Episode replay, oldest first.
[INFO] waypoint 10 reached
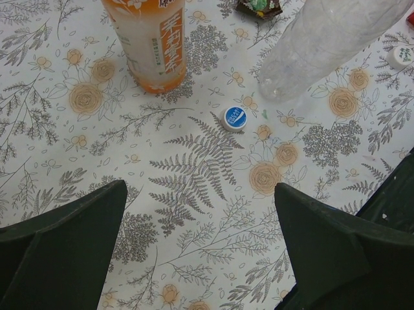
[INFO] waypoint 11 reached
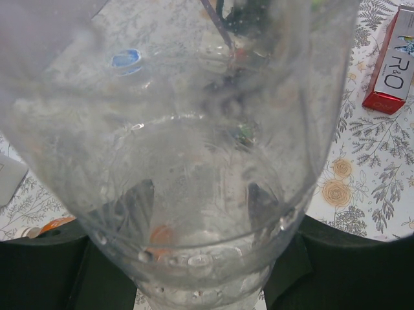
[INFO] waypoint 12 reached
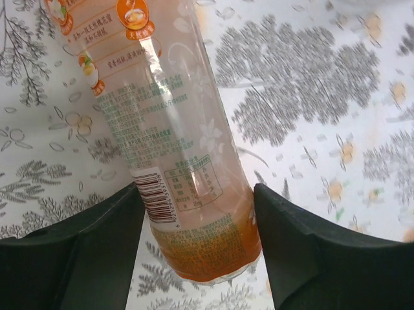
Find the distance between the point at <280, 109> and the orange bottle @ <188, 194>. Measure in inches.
About 4.4 inches.
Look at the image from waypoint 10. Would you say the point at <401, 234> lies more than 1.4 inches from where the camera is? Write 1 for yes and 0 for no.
1
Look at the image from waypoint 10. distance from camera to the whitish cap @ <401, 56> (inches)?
About 13.2 inches from the camera.
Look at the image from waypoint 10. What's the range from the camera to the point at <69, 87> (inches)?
It's about 11.9 inches away.
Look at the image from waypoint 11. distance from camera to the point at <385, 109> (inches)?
Around 15.7 inches.
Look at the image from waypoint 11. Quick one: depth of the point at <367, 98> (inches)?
The depth is 15.8 inches.
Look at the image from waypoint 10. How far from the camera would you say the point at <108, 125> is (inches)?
Around 11.9 inches.
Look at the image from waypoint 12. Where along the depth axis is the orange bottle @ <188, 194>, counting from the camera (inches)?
Around 4.5 inches.
